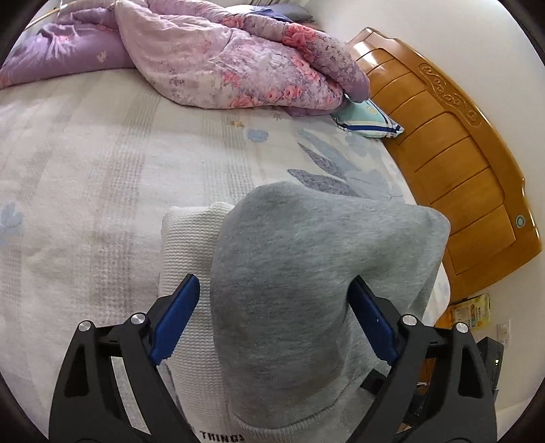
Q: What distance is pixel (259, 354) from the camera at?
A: 10.2 cm
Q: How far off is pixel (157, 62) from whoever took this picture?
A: 38.1 cm
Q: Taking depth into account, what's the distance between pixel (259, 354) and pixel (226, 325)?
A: 2.7 cm
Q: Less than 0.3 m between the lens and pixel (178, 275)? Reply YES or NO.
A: YES
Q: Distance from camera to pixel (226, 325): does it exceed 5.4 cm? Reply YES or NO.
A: YES
